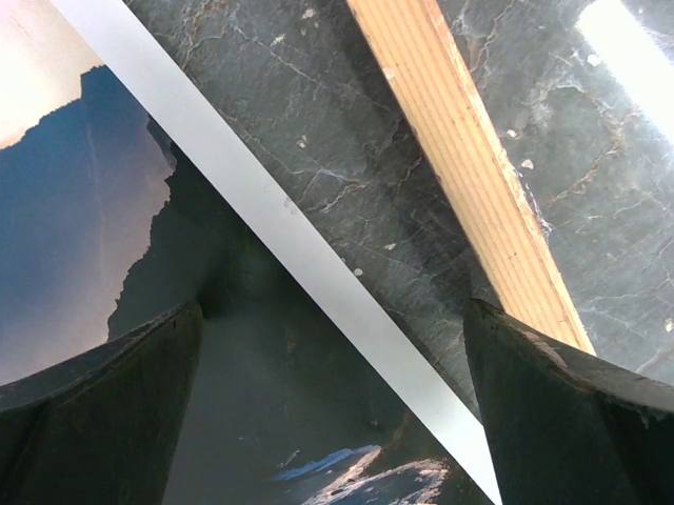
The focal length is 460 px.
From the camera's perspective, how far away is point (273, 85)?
0.429ft

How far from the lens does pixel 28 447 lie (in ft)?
0.216

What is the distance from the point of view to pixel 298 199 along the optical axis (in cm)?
14.2

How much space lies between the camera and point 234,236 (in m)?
0.145

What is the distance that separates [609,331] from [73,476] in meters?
0.154

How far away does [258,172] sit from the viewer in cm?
13.8

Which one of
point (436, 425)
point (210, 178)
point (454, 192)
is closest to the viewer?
point (454, 192)

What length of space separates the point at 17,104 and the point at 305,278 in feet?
0.334

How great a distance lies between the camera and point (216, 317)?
15.6 centimetres

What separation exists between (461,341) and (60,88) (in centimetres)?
14.9

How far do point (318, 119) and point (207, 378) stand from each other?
101mm

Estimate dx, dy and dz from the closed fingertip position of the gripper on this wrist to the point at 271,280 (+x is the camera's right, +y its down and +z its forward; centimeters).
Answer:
(-2.0, -1.0, 0.1)

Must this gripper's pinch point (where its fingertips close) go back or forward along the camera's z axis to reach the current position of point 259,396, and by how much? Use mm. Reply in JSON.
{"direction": "forward", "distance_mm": 19}

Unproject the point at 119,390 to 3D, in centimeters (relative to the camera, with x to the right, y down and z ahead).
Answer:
(-4.4, 2.8, 9.2)

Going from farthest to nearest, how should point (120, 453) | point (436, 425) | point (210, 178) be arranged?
point (436, 425) → point (210, 178) → point (120, 453)

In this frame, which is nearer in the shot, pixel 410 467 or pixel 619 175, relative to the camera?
pixel 619 175

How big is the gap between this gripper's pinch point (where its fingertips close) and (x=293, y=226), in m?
0.030

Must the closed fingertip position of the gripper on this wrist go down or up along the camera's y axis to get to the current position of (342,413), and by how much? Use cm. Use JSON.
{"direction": "down", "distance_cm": 4.0}

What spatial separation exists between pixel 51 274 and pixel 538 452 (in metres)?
0.158

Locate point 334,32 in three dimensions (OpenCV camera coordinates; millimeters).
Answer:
(-1, -61, 125)

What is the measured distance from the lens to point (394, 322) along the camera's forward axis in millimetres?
154

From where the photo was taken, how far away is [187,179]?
14.0cm

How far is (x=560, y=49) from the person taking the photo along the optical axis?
0.400ft

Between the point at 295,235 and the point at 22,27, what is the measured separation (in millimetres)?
97

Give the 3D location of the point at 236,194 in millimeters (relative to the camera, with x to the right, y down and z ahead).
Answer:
(-31, -18, 140)

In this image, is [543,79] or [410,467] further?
[410,467]

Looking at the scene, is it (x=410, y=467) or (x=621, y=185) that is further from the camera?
(x=410, y=467)
